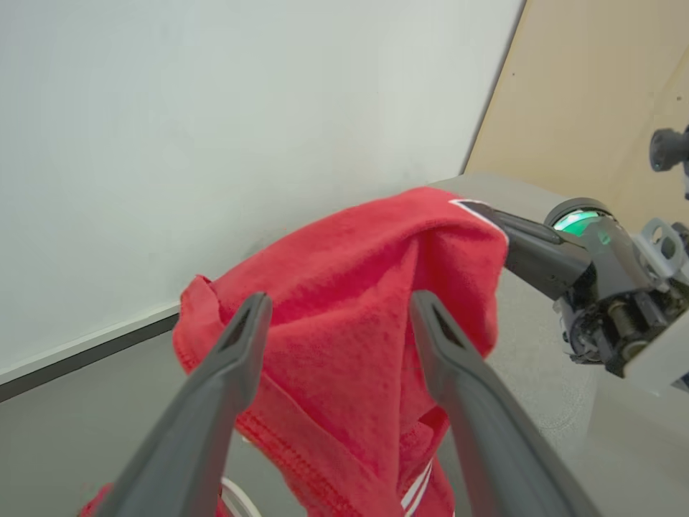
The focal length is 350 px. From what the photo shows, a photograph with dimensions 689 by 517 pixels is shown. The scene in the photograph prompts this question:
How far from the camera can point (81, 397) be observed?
63.0 cm

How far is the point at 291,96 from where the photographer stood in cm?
78.4

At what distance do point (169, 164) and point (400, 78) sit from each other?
734mm

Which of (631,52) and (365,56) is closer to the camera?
(365,56)

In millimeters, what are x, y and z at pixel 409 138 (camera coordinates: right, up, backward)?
(227, 421, -1255)

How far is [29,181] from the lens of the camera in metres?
0.483

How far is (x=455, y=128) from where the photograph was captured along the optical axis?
1.511m

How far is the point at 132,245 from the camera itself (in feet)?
2.121

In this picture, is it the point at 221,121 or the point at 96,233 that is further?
the point at 221,121

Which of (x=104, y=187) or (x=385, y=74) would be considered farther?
(x=385, y=74)

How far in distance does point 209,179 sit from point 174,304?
0.294 m

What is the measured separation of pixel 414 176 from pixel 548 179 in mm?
593

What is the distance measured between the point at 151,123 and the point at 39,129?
161 mm

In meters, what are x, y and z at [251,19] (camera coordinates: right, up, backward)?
(-0.168, 0.433, -0.639)

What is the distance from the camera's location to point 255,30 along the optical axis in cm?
65.3

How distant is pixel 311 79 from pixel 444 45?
0.606m

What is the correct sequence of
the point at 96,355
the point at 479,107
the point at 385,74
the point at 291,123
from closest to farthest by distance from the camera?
1. the point at 96,355
2. the point at 291,123
3. the point at 385,74
4. the point at 479,107

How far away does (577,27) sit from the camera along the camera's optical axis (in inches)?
52.78

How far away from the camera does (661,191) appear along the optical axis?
133.1 cm

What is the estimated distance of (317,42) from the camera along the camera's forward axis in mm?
771

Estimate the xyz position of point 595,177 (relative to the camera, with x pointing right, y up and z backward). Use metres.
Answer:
(1.024, 0.333, -1.454)

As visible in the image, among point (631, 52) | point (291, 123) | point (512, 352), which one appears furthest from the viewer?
point (631, 52)

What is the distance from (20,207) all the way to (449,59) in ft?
4.156
